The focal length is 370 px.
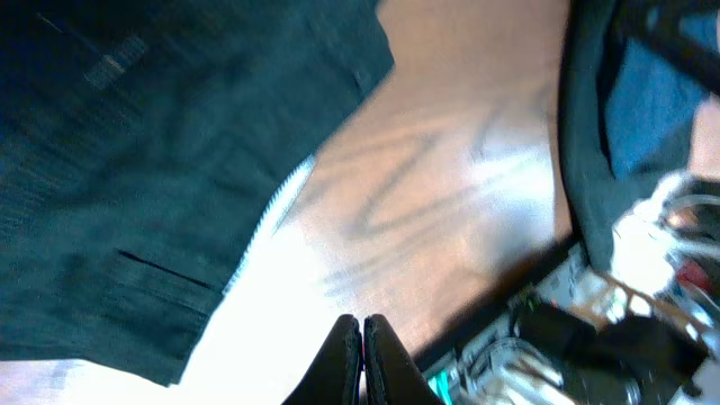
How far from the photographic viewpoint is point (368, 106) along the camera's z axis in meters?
0.26

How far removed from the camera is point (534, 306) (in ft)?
1.27

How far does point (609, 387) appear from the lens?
309 millimetres

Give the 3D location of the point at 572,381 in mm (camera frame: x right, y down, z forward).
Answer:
(197, 168, 340)

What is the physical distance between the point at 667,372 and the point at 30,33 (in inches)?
17.46

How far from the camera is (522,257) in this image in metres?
0.43

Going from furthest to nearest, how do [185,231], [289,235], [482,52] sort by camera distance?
1. [482,52]
2. [289,235]
3. [185,231]

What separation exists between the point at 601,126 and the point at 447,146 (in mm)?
245

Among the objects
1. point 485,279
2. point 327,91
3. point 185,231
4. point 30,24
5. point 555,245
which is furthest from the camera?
point 555,245

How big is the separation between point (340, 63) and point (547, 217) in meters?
0.33

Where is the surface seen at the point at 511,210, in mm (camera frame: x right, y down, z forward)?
(160, 8, 392)

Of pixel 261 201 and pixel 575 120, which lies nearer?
pixel 261 201

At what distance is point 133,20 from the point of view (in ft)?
0.56

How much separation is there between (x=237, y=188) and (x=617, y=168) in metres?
0.48

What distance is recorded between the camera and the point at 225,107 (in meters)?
0.20

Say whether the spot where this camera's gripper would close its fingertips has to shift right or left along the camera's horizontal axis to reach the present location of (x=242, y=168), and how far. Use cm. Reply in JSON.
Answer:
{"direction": "left", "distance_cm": 6.8}

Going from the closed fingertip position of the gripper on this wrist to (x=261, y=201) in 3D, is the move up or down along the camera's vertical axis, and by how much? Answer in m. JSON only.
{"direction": "up", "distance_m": 0.035}

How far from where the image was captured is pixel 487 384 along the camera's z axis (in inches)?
15.29

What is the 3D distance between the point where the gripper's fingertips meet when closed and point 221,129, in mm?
151

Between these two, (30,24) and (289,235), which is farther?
(289,235)

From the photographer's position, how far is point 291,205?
24.8cm

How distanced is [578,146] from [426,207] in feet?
0.74

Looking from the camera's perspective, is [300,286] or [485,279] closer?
[300,286]

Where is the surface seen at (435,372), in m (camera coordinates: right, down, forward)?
(0.071, 0.163, 0.351)

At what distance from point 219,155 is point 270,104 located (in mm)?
41

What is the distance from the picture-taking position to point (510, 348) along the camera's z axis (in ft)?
1.29

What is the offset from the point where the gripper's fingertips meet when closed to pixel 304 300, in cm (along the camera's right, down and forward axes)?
(-4.3, 3.9, 17.8)
